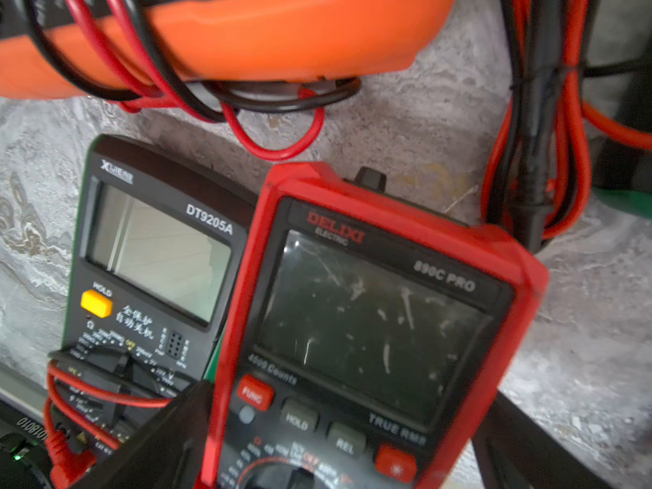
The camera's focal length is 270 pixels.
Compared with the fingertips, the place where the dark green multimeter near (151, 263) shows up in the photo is higher.
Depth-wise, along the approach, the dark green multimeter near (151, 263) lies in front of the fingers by 1.3 in.
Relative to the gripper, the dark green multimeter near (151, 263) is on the left.
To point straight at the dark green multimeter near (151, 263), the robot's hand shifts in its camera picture up.
